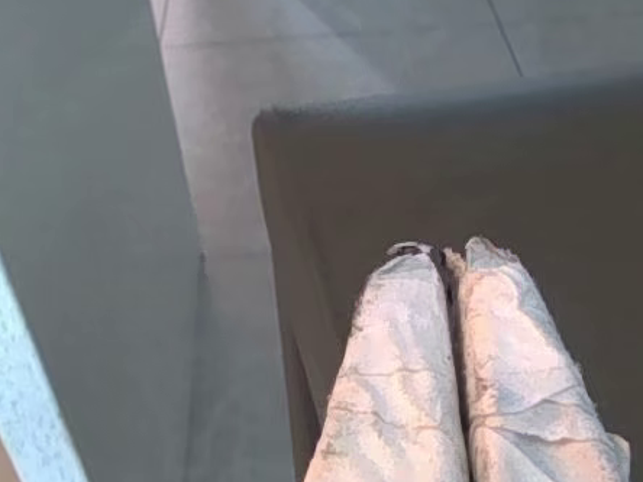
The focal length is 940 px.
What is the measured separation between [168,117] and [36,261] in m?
0.572

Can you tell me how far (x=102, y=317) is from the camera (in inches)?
26.79

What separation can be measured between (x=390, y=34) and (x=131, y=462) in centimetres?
116.9

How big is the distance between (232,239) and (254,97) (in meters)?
0.381

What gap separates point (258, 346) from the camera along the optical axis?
1.118 m

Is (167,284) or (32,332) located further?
(167,284)

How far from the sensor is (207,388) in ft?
3.509

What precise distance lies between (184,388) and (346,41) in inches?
34.80

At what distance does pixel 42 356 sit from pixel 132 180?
1.091ft

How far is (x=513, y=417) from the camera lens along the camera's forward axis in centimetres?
9.7

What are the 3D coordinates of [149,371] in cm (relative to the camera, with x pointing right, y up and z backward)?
(-15.3, -11.8, -84.9)

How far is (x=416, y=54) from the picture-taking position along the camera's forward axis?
5.469ft

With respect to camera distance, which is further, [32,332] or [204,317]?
[204,317]

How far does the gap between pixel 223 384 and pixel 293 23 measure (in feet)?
2.959

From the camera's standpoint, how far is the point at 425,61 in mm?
1647

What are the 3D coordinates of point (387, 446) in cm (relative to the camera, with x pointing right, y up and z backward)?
(0.7, -2.1, -9.5)

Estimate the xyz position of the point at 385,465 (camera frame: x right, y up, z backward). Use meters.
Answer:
(0.007, -0.023, -0.093)

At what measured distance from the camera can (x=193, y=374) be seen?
108.8 cm

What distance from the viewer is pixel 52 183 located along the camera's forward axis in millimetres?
584

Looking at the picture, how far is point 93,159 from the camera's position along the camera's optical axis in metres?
0.707
